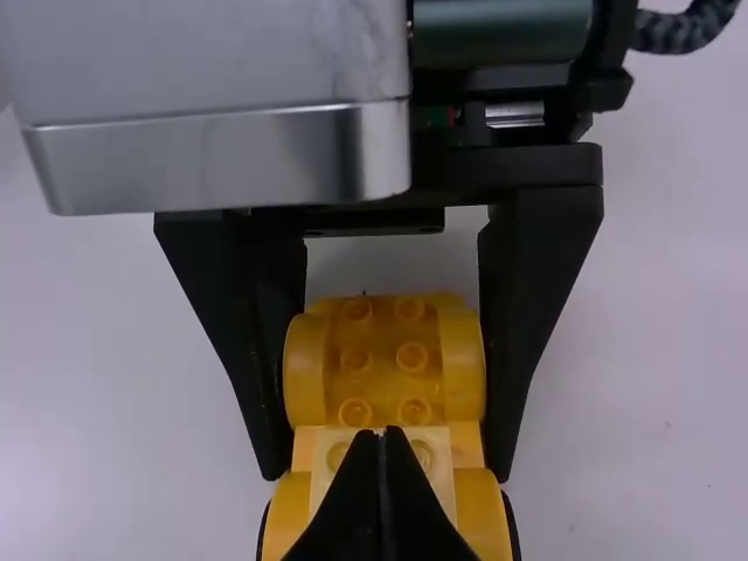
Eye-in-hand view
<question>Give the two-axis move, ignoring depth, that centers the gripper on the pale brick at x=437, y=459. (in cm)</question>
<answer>1.3cm right / 0.6cm down</answer>
